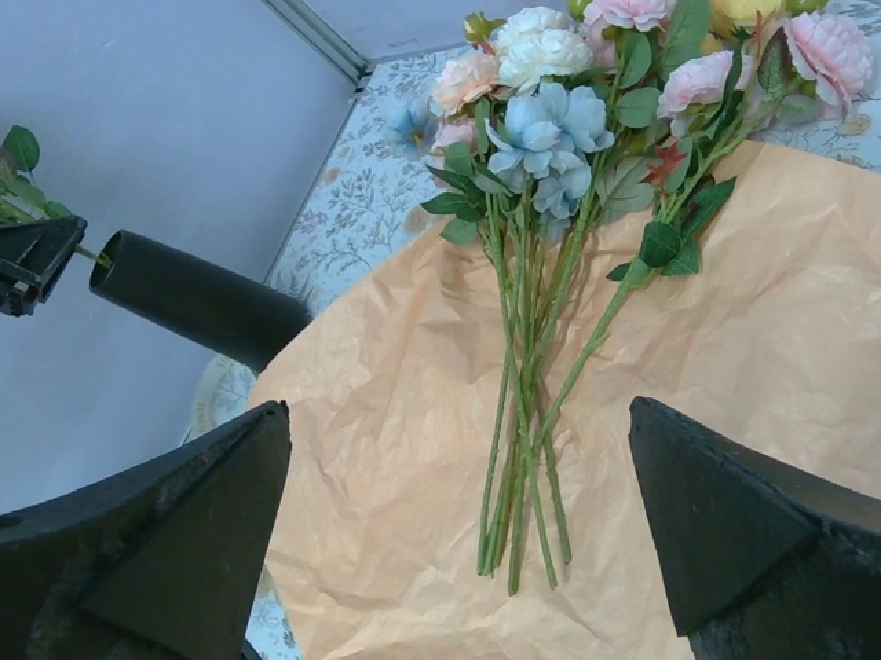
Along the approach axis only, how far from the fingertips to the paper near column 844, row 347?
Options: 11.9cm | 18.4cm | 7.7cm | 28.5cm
11.9cm
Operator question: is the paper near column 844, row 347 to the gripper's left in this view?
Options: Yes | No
No
